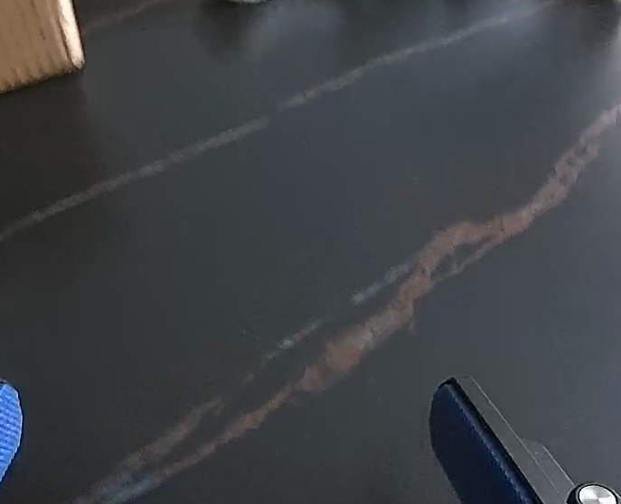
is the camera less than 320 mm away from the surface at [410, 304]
Yes.
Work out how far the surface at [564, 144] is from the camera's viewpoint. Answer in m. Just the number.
0.233
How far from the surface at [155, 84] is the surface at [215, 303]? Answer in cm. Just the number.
12.1
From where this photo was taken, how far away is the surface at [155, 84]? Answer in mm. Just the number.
243
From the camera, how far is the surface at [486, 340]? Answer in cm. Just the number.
17.7
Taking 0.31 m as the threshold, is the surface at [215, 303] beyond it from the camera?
No.
